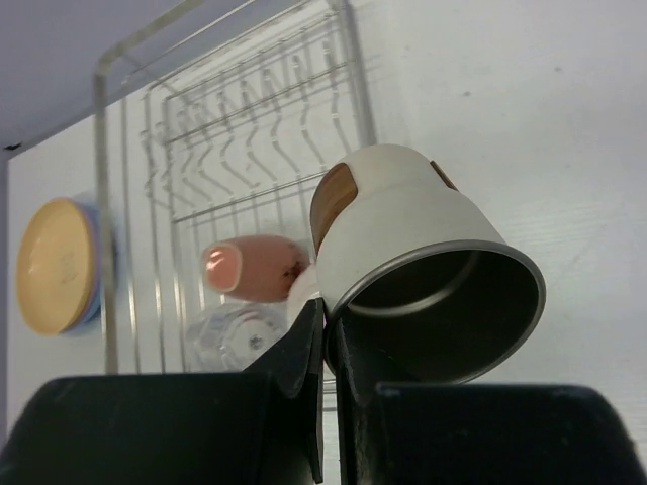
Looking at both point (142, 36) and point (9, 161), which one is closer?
point (142, 36)

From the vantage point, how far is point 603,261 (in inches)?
12.25

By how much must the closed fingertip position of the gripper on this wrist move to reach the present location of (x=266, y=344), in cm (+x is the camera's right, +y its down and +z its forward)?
(-5.5, 6.4, 19.2)

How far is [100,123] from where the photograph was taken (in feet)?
1.44

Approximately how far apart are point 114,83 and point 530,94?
59.3cm

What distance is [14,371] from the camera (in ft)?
2.20

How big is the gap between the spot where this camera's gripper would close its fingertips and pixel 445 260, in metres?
0.06

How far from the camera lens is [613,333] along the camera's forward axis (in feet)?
1.00

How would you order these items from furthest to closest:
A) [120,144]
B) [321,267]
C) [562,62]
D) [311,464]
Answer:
1. [120,144]
2. [562,62]
3. [321,267]
4. [311,464]

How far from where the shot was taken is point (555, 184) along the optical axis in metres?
0.33

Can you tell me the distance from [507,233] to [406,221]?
0.839ft

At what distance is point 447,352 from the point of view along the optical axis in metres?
0.16

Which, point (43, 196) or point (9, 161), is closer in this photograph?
point (43, 196)

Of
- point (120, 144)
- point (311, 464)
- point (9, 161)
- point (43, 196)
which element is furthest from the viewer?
point (9, 161)

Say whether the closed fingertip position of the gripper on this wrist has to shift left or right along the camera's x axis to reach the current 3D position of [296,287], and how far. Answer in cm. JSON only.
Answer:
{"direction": "left", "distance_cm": 2.9}

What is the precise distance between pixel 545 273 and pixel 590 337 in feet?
0.20

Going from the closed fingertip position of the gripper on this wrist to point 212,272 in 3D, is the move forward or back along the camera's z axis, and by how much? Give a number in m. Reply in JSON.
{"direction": "forward", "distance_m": 0.189}

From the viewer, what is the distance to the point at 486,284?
158 mm

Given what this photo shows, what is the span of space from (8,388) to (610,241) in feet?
2.92

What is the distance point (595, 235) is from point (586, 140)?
79 millimetres

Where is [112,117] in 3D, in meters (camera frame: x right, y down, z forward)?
(-0.339, -0.203, 0.610)

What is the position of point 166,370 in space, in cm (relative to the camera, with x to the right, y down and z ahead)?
(-21.3, 15.6, 50.8)

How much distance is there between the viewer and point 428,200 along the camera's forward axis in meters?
0.13

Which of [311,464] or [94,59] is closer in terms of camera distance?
[311,464]

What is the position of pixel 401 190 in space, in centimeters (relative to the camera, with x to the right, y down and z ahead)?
(2.4, -2.0, 13.9)

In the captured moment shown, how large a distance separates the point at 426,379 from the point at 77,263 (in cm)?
66.2

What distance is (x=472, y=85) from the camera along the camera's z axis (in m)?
0.37
